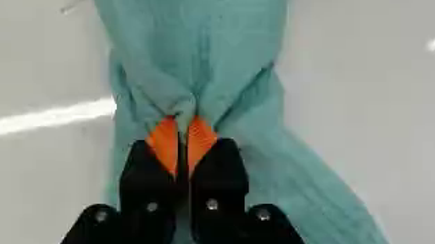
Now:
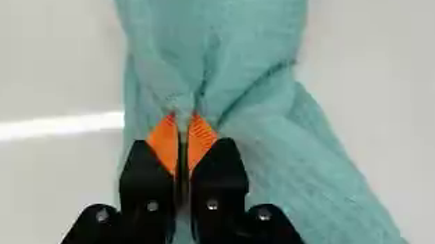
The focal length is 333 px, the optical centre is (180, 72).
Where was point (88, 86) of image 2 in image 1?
[11, 9]
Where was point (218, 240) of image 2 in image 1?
on the gripper
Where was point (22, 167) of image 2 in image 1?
out of view
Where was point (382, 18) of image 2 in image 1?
out of view
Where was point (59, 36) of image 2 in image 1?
out of view
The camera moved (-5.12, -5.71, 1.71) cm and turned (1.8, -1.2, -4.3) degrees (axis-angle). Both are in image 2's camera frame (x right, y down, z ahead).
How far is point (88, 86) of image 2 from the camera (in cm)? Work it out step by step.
Same point in image 1: (11, 9)
Lens distortion: small
Without the rotation = (11, 9) rotated by (-1.8, 1.2, 4.3) degrees = (25, 8)
Parallax in y = 8 - 86 = -78 px
Pixels from centre = 8 - 72 = -64 px
Depth = (focal length * move down - pixels from centre * move ahead) / parallax = (333 * (-5.71) - (-64) * 1.71) / (-78) = (-1901.43 - (-109.44)) / (-78) = -1791.99 / (-78) = 23.0 cm
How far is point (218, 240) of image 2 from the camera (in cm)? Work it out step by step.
Same point in image 1: it moves with the camera, so can't triangulate
Estimated depth: about 11.4 cm
